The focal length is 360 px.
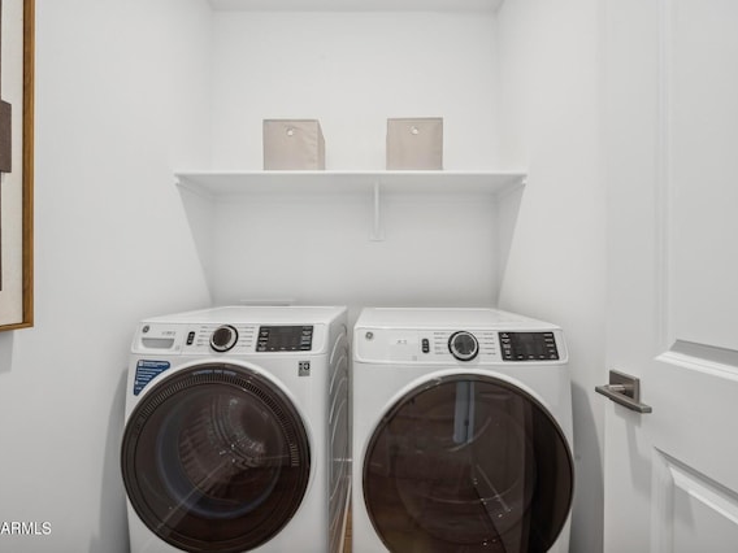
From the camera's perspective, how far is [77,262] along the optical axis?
3.67 feet

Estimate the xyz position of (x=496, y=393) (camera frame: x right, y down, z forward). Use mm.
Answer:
(391, 358, 1104)

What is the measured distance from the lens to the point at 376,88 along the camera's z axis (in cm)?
198

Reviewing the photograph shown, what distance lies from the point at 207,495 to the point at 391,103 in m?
1.94

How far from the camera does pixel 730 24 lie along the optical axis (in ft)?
2.02

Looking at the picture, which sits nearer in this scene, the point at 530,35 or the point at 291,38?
the point at 530,35

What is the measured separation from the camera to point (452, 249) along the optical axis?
77.5 inches

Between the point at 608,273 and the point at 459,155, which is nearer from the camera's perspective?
the point at 608,273

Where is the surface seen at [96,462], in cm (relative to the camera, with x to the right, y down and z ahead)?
(-88, 60, 119)

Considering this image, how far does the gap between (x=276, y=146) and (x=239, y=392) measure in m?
1.07

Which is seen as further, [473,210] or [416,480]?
[473,210]

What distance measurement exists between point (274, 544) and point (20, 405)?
81 cm

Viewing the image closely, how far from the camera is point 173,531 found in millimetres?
1157

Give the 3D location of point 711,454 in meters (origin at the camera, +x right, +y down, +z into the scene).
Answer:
(0.63, 0.33, 0.66)

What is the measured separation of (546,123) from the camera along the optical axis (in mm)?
1447

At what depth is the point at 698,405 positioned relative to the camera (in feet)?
2.24

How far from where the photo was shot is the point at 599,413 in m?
1.14

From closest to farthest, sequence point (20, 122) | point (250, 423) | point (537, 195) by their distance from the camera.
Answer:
point (20, 122), point (250, 423), point (537, 195)

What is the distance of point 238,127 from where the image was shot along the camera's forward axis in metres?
2.00

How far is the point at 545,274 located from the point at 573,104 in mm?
625

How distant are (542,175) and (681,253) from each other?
856 mm

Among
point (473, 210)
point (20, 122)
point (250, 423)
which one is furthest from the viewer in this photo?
point (473, 210)

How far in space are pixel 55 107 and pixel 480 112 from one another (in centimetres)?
181
